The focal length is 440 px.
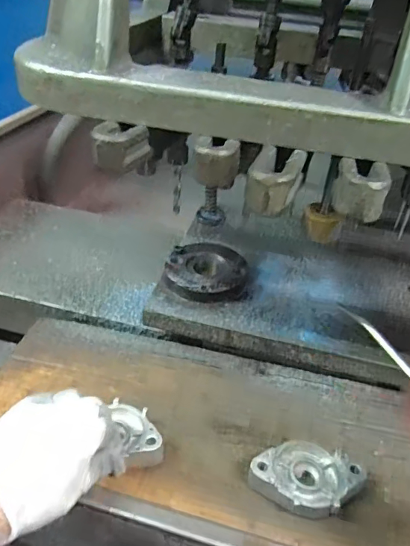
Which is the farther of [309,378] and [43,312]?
[43,312]

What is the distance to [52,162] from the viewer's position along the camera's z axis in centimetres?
90.1

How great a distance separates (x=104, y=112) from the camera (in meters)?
0.324

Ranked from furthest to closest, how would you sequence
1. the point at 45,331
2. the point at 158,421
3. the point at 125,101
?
the point at 45,331 > the point at 158,421 > the point at 125,101

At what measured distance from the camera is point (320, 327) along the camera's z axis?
51.7 centimetres

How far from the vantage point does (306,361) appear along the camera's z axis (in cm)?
51.0

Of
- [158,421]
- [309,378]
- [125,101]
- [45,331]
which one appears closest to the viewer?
[125,101]

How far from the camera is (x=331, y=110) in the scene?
283 mm

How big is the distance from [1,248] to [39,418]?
441mm

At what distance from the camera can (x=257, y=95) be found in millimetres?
295

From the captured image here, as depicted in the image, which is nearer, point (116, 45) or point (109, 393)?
point (116, 45)

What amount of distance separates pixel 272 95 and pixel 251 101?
17 millimetres

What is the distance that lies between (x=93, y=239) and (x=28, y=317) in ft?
0.610

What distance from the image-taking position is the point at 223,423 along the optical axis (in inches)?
17.84

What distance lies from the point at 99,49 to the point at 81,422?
0.937 feet

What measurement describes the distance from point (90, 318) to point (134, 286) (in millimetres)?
82

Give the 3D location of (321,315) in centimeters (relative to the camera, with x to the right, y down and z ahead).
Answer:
(14.2, 5.1, 53.4)

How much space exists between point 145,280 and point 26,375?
225 mm

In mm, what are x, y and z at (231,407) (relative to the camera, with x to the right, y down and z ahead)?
(28, 143, 465)

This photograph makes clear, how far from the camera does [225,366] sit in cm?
50.8

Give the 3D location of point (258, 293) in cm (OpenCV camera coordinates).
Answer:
(6.9, 2.6, 56.0)

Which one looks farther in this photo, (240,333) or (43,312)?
(43,312)

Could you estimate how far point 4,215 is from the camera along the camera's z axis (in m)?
0.799
